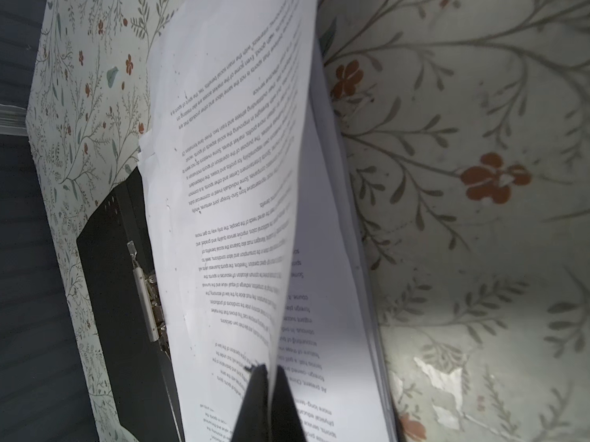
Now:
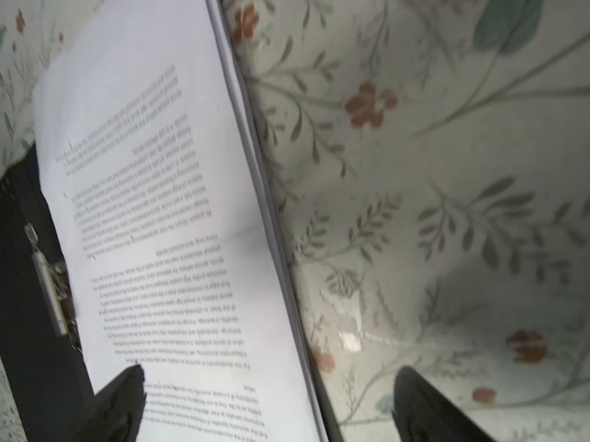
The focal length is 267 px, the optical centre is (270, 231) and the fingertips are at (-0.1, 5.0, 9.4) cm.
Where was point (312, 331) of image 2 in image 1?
[401, 395]
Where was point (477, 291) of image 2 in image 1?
out of view
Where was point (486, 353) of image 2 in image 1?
out of view
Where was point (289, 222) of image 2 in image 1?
[382, 282]
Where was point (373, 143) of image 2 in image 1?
[494, 219]
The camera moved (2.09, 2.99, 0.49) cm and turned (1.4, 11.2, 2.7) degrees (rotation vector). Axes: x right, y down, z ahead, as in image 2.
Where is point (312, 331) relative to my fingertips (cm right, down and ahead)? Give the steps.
In image 1: (401, 395)
Lens distortion: small
With the camera's turn undone = (401, 395) rotated by (-1.4, -11.2, -2.7) degrees = (350, 387)
Shift in y = 387 - 331 = 56 px
Pixels from centre = 387 - 231 = 156 px
Depth = (focal length * move down - pixels from centre * move ahead) / shift = (267 * 2.99 - 156 * 0.49) / 56 = (798.33 - 76.44) / 56 = 721.89 / 56 = 12.9 cm
Right of the camera ≈ 2.0 cm
Down from the camera ≈ 4.5 cm
From the fingertips = (right, down, depth) - fingertips = (2.0, 4.5, 12.9) - (-0.1, 5.0, 9.4) = (2.1, -0.5, 3.5) cm
Would closing now pinch that exact spot? no
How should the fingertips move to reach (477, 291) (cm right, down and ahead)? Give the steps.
In image 1: out of view, so can't triangulate
Estimated depth ≈ 10.3 cm
Right of the camera = (x - centre x) * depth / focal length = (477 - 270) * 10.3 / 267 = 8.0 cm
Down from the camera = (y - centre y) * depth / focal length = (291 - 231) * 10.3 / 267 = 2.3 cm
From the fingertips = (right, down, depth) - fingertips = (8.0, 2.3, 10.3) - (-0.1, 5.0, 9.4) = (8.1, -2.7, 0.9) cm
Would closing now pinch that exact spot? no
